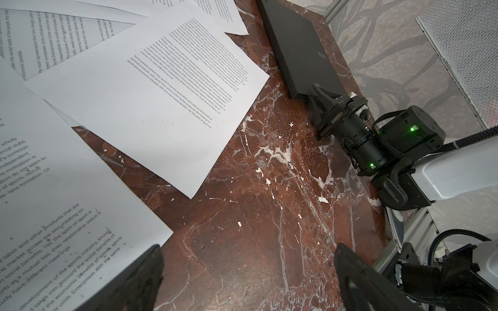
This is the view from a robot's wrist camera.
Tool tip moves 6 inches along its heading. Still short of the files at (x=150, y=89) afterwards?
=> Yes
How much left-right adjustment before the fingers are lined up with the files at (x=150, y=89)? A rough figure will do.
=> Around 5 inches left.
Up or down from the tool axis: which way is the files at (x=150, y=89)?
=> The gripper should go up.
